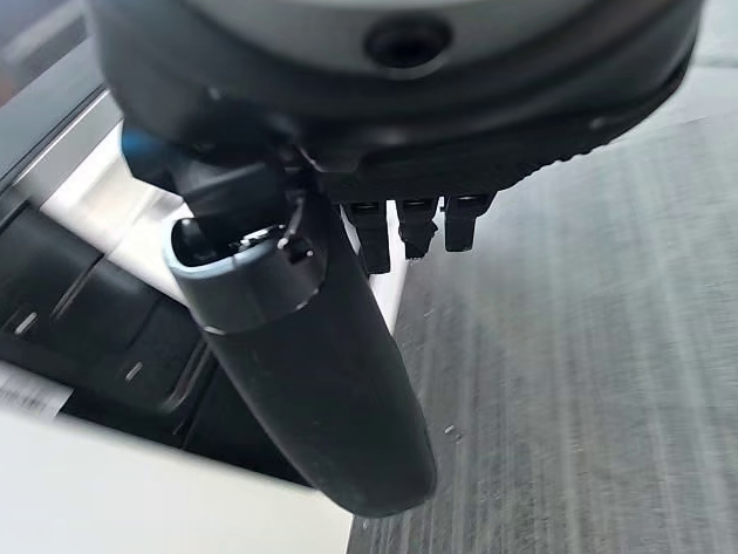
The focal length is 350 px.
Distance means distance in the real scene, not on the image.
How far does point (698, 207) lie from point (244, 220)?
736 millimetres

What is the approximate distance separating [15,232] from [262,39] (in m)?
0.397

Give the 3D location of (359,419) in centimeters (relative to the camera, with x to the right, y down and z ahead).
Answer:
(-0.2, 3.2, 7.8)

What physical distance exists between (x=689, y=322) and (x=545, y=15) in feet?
1.982

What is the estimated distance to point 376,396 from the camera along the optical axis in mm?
78

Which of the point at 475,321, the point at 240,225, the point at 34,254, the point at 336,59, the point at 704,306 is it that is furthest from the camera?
the point at 475,321

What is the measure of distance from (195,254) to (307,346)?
2.6 centimetres

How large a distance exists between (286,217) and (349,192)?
14 mm

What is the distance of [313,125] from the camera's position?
50mm

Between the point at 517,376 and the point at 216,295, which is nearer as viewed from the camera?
the point at 216,295

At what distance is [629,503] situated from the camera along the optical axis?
0.398 m

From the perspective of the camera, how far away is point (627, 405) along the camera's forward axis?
1.490 ft

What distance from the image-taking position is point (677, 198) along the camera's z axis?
585mm

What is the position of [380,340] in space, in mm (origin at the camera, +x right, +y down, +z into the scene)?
(2, 14, 78)

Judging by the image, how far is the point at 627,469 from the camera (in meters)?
0.417

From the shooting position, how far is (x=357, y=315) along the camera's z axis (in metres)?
0.073

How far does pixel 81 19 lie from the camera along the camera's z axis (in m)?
0.365

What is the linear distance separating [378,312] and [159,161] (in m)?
0.050

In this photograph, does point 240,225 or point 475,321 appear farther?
point 475,321

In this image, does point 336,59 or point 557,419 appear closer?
point 336,59

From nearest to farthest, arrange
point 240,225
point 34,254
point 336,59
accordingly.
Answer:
point 336,59 < point 240,225 < point 34,254

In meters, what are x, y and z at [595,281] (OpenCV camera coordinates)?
(0.366, 0.008, 0.576)

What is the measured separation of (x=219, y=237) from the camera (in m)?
0.065
